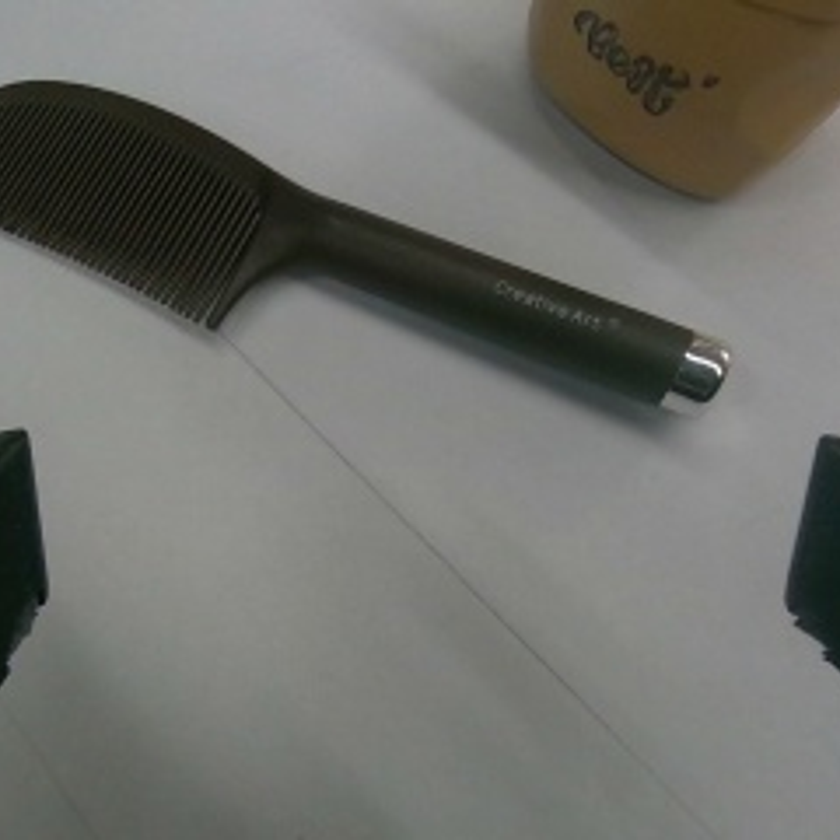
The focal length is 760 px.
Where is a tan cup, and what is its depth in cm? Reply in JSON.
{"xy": [694, 82], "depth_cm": 17.0}
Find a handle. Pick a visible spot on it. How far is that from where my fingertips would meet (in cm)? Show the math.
Where the fingertips would meet: at (401, 463), depth ~ 11.2 cm
Handle: at (568, 327), depth ~ 17.2 cm
Ahead = object depth - fingertip depth = 17.2 - 11.2 = 6.0 cm
Right of the fingertips ~ 4.3 cm
Down from the fingertips ~ -2.7 cm
Distance = sqrt(ahead**2 + right**2 + down**2) = sqrt(6.0**2 + 4.3**2 + (-2.7)**2) = 7.9 cm
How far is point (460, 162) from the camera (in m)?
0.212
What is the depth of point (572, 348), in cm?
17.3
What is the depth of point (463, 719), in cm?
16.1
